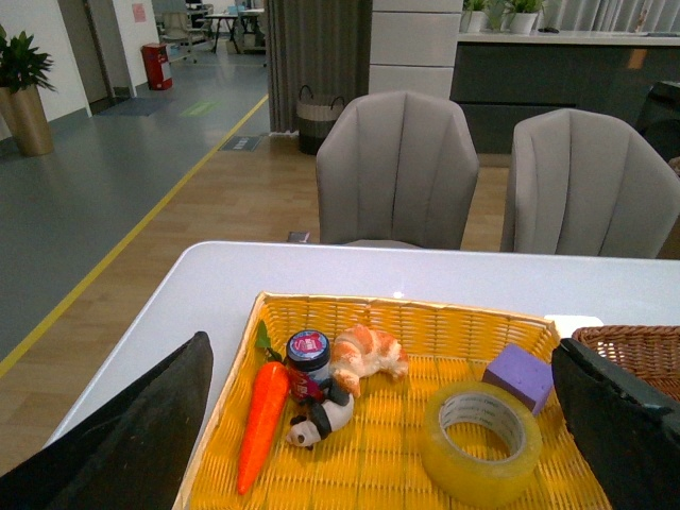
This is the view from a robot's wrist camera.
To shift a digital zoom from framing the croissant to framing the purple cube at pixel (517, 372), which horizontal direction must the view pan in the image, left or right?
right
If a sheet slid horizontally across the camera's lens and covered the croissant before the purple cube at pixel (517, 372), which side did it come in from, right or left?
left
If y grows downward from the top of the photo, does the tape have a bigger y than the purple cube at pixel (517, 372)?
yes
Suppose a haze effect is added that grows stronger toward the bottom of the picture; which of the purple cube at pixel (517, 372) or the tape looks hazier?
the tape
